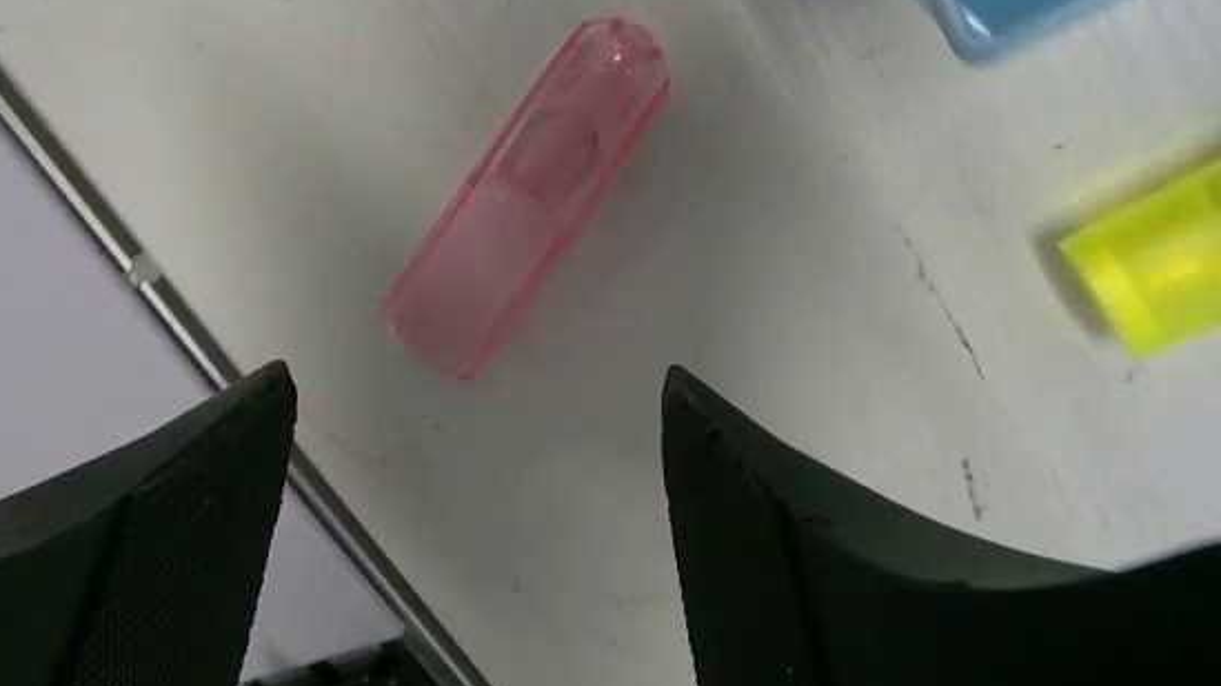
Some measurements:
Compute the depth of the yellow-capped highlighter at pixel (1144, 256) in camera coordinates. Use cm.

14.3 centimeters

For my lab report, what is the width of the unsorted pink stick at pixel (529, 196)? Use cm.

2.5 centimeters

